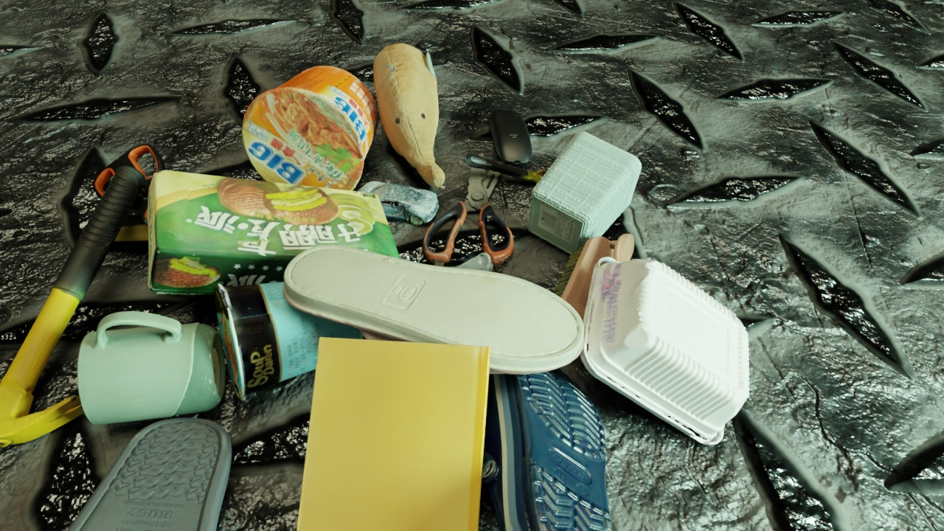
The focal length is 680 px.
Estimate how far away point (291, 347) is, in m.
0.592
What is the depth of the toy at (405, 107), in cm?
85.7
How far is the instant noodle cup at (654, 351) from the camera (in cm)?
62.6
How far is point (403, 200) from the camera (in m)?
0.810
